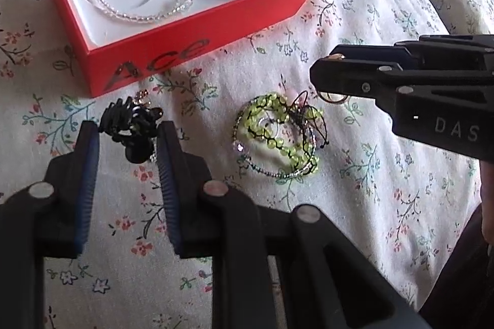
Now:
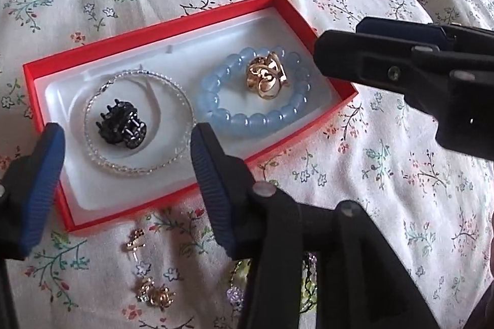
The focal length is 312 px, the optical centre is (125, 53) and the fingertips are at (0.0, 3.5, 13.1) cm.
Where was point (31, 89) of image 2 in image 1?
out of view
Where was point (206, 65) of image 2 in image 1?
out of view
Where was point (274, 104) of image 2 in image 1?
out of view
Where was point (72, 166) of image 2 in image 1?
[84, 17]
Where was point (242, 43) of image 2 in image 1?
out of view
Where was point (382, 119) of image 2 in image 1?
[354, 17]
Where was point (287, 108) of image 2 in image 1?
out of view
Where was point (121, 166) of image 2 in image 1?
[130, 14]
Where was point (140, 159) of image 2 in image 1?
[146, 10]
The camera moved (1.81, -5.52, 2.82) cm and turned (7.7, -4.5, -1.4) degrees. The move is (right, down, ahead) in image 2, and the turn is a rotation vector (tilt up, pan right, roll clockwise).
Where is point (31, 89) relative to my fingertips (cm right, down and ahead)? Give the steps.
In image 1: out of view, so can't triangulate
Depth by eye ≈ 15.6 cm
Right of the camera ≈ -4.9 cm
Down from the camera ≈ 1.9 cm
Offset = (right, down, depth) - fingertips = (-4.9, 1.9, 15.6) - (0.0, 3.5, 13.1) = (-4.9, -1.6, 2.5) cm
If I closed now, would that point be between the fingertips? no
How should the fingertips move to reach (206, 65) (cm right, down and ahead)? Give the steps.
In image 1: out of view, so can't triangulate
Depth by eye ≈ 18.6 cm
Right of the camera = (x - centre x) · depth / focal length = (206 - 125) · 18.6 / 312 = 4.8 cm
Down from the camera = (y - centre y) · depth / focal length = (65 - 53) · 18.6 / 312 = 0.7 cm
Offset = (right, down, depth) - fingertips = (4.8, 0.7, 18.6) - (0.0, 3.5, 13.1) = (4.8, -2.8, 5.5) cm
If I closed now, would that point be between the fingertips? no
